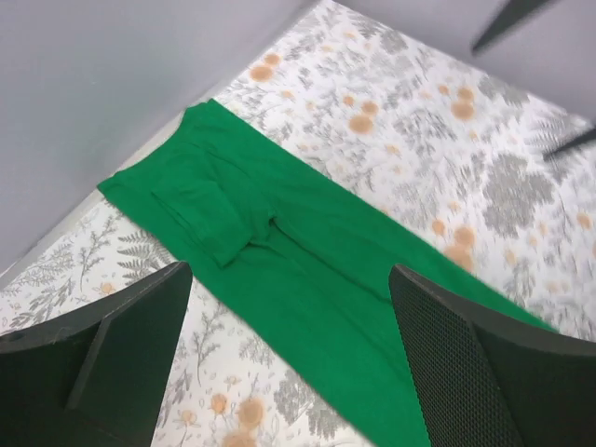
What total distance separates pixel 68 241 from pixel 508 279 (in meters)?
0.611

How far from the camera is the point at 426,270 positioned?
49.5 cm

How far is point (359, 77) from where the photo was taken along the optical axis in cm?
65.1

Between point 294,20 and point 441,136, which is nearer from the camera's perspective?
point 441,136

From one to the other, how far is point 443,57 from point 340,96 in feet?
0.745

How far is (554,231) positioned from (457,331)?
0.559 metres

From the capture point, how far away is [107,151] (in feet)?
1.721

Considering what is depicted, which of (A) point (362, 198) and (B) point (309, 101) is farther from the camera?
(B) point (309, 101)

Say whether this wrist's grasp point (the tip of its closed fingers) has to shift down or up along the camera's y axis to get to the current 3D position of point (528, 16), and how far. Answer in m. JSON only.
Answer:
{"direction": "up", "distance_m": 0.160}

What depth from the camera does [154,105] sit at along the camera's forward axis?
0.548 meters

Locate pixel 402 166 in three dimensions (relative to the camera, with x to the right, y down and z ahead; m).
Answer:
(0.176, -0.095, 0.572)

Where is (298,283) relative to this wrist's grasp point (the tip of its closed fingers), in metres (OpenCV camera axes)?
(0.012, 0.057, 0.332)

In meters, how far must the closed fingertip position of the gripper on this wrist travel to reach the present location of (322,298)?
0.337

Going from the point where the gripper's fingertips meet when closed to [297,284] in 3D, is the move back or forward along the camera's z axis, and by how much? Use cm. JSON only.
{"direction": "forward", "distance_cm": 33.2}

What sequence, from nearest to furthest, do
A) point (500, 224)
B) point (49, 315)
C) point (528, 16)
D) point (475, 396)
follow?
1. point (475, 396)
2. point (528, 16)
3. point (49, 315)
4. point (500, 224)

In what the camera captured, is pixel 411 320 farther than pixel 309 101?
No

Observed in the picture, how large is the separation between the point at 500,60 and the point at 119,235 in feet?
2.317

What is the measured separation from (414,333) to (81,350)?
9.4 cm

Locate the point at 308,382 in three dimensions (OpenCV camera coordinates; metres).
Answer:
(0.021, 0.185, 0.432)

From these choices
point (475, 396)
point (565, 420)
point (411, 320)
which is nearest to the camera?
point (565, 420)

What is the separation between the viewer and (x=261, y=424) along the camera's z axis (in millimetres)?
414

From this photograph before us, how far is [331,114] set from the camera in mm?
613

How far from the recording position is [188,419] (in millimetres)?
415

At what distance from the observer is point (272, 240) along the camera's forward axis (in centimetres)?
50.7

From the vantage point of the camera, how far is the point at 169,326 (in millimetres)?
127

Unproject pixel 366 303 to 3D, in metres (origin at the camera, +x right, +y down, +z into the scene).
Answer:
(0.098, 0.099, 0.475)

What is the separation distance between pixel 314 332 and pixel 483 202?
0.324m
